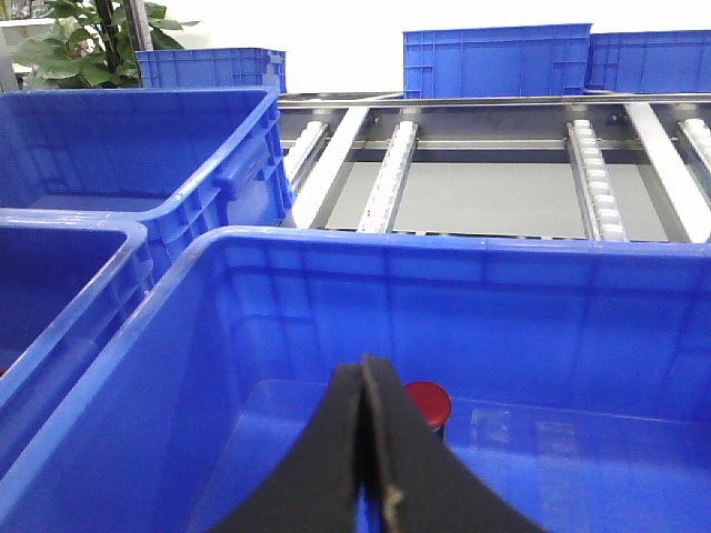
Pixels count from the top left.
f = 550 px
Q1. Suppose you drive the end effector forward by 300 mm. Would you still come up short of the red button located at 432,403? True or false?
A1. false

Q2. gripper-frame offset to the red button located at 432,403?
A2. right by 5 cm, then down by 16 cm, then forward by 22 cm

